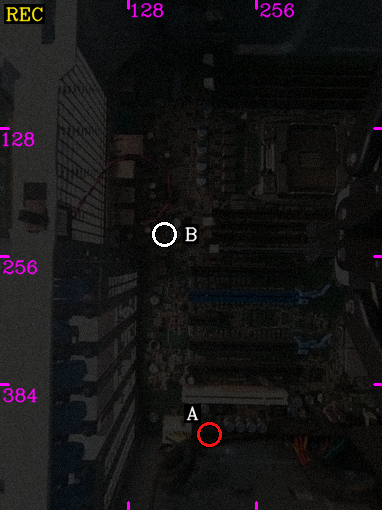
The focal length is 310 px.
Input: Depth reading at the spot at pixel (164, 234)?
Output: 0.270 metres
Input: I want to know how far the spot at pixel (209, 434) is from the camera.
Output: 0.261 metres
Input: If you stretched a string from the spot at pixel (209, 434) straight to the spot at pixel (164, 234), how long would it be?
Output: 0.173 metres
